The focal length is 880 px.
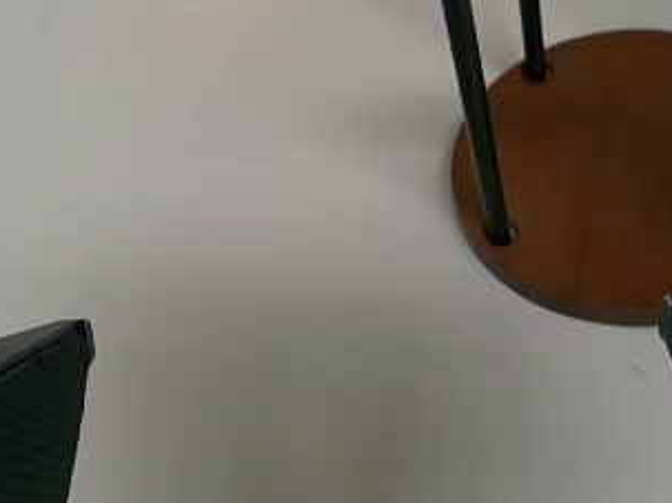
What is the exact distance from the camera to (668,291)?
241 millimetres

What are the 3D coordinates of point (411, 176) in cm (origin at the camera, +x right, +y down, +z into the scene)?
(2.4, -2.5, 28.5)

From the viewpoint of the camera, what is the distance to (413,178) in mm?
284

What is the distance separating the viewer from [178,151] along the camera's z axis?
1.041ft

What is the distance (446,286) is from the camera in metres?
0.264

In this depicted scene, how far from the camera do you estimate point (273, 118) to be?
31.3 cm

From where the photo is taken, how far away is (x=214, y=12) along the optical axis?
1.146 feet

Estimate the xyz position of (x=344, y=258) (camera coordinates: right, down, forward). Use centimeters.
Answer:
(0.2, 0.2, 27.6)

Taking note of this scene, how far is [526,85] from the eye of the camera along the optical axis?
28.6 centimetres

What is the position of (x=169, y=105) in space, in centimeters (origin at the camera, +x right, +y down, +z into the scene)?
(-6.4, -5.6, 33.1)

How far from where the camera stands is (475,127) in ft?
0.737

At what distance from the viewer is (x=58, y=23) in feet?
1.222
